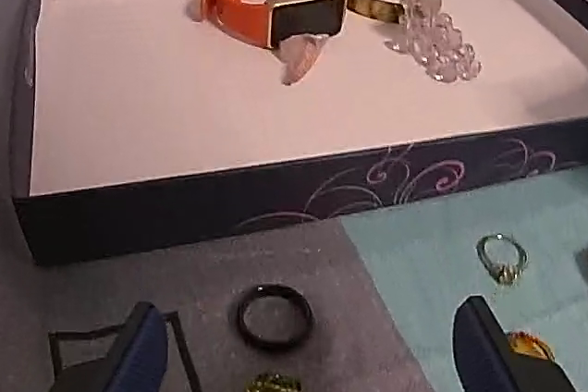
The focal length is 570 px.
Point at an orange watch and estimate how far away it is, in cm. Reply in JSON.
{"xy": [266, 7], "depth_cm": 25.1}
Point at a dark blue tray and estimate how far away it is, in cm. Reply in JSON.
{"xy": [349, 192], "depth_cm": 18.9}
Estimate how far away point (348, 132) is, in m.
0.23
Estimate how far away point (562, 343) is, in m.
0.17
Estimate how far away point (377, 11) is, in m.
0.30
